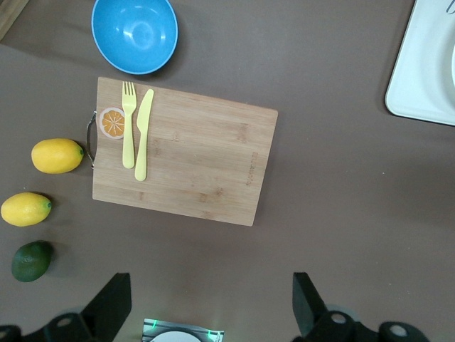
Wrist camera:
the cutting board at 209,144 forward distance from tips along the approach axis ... 14.3 in.
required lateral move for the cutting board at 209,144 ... Left.
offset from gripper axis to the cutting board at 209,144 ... Left: 1.1 in, up: 3.4 in.
